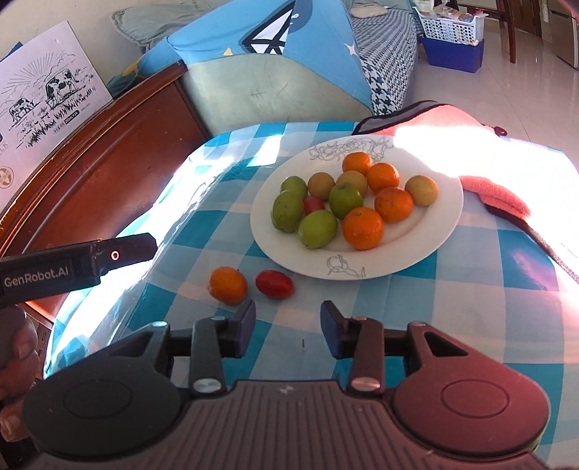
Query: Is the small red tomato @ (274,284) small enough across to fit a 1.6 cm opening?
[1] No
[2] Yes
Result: 1
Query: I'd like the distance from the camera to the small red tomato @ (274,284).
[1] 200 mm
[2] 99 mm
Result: 1
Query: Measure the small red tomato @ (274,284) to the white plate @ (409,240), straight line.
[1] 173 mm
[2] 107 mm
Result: 2
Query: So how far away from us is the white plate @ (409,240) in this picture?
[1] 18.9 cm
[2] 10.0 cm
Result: 1
